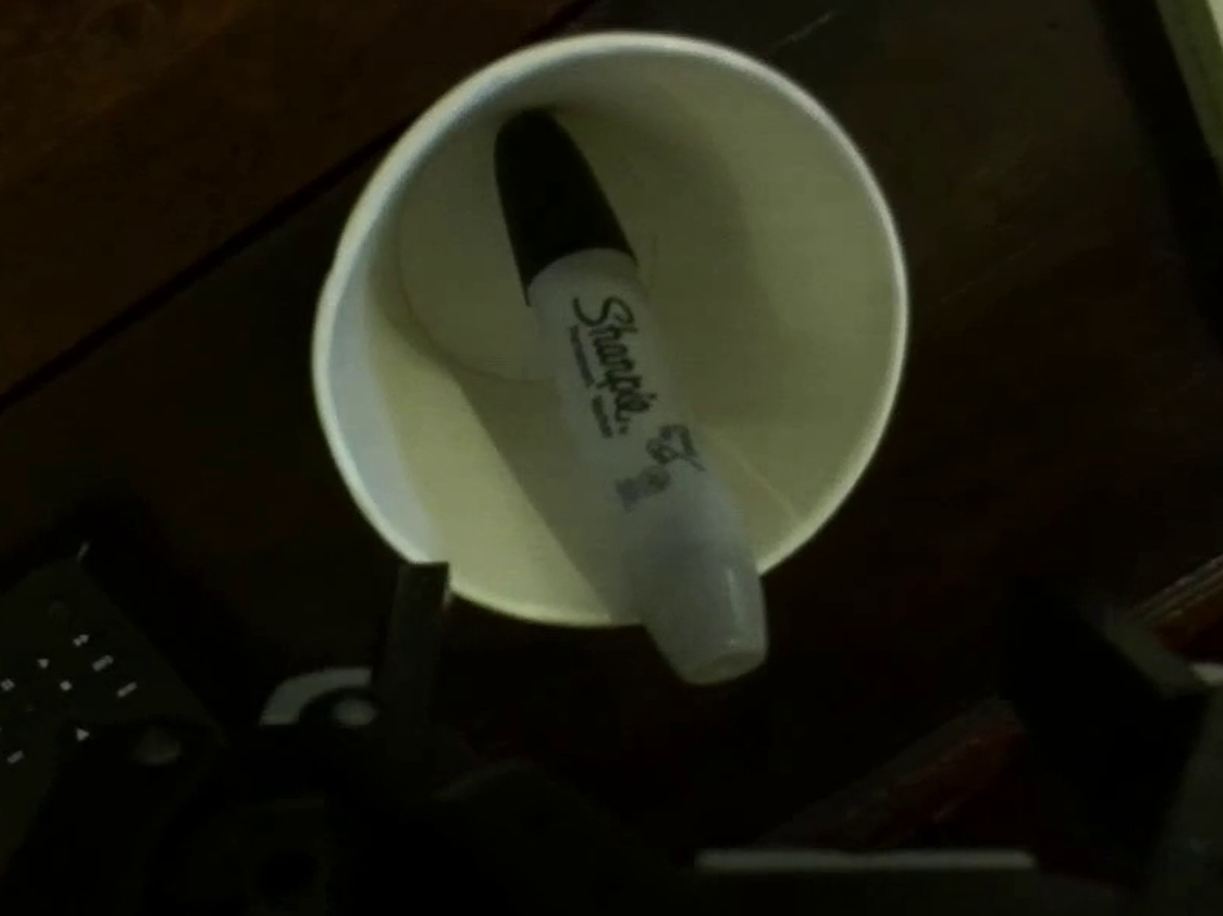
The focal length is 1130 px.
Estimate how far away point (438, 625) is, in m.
0.14
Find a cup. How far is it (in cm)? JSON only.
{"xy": [737, 182], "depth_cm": 20.2}
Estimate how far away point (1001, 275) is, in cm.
29.0
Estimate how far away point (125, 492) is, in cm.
28.1
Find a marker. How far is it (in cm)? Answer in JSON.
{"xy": [640, 447], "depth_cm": 18.5}
